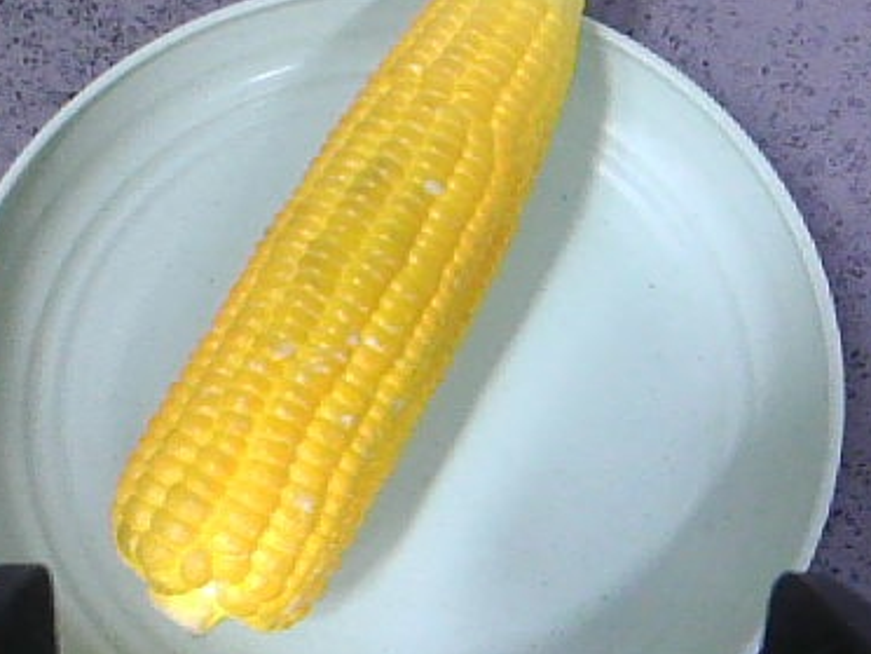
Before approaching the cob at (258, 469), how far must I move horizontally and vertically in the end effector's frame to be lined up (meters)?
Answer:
0.028 meters left, 0.026 meters down.
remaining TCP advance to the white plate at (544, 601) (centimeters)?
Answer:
11.4 centimeters.
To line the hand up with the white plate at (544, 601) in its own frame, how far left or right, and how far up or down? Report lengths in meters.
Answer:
0.030 meters right, 0.069 meters down.
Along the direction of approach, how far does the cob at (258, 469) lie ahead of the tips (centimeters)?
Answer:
9.2 centimeters.
